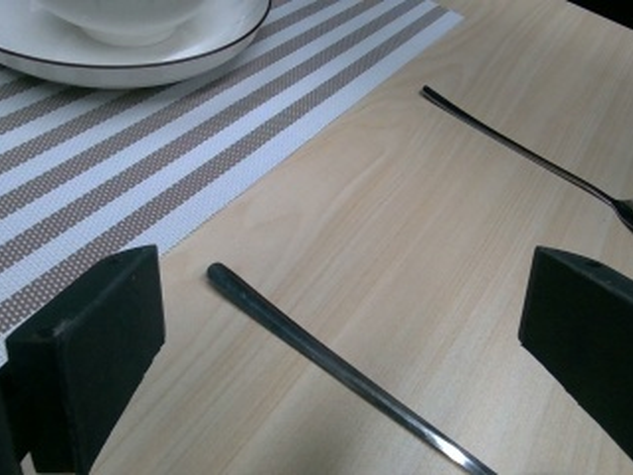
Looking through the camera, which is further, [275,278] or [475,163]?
[475,163]

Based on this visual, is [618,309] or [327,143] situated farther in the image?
[327,143]

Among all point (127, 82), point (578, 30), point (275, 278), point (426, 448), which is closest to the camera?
point (426, 448)

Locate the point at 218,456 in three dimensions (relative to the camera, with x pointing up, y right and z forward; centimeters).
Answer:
(-7.1, -3.2, 13.8)

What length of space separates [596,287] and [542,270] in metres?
0.01

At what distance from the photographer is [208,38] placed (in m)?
0.27

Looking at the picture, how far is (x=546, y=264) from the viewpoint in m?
0.09

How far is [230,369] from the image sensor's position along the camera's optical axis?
15.6 centimetres

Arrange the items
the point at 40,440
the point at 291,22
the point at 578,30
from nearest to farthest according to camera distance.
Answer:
the point at 40,440 → the point at 291,22 → the point at 578,30

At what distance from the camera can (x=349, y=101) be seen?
10.47 inches

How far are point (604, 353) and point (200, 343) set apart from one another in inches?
4.99

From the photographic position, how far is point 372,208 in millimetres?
217

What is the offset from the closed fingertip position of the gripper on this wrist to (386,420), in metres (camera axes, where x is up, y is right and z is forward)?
(-0.059, 0.019, 0.042)

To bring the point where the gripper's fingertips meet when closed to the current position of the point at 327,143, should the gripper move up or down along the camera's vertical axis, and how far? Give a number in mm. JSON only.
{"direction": "up", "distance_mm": 60}

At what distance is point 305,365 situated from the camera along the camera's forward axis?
162 mm

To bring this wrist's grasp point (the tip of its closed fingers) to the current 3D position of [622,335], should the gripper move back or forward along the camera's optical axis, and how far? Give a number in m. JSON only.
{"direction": "back", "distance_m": 0.042}

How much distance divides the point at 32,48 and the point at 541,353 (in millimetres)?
279

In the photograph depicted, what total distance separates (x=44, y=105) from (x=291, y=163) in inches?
5.15

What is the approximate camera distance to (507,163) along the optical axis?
25.8cm

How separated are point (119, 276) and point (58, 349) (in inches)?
0.79

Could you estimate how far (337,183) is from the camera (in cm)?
22.3

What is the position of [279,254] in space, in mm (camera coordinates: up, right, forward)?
(-7, -16, 190)

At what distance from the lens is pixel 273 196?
0.21m

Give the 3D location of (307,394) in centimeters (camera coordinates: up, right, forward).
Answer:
(-5.7, -0.3, 15.6)

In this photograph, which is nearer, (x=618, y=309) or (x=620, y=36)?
(x=618, y=309)

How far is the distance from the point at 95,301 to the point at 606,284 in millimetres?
88

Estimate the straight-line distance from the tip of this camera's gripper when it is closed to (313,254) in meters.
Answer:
0.08
